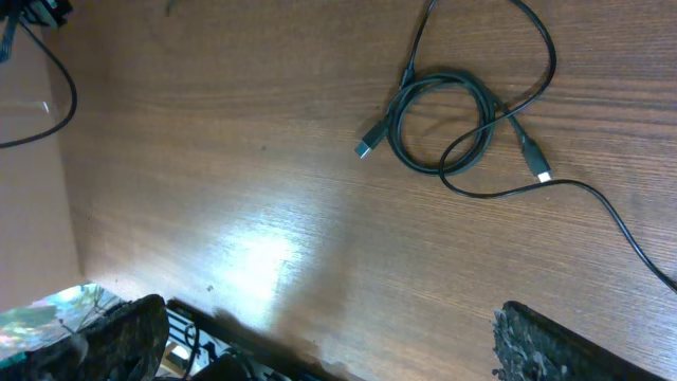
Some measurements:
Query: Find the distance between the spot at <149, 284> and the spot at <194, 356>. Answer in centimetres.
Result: about 17.8 centimetres
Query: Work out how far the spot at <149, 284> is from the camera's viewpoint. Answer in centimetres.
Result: about 62.5 centimetres
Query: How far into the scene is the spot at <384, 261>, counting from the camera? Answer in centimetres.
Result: about 35.7 centimetres
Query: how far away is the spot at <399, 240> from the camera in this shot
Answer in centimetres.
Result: about 34.3 centimetres
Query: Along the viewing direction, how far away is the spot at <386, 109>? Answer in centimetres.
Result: about 32.4 centimetres
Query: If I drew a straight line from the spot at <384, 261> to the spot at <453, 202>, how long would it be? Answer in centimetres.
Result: about 9.7 centimetres
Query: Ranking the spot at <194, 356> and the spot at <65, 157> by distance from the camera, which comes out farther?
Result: the spot at <65, 157>
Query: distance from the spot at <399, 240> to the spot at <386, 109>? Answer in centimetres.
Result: about 12.9 centimetres
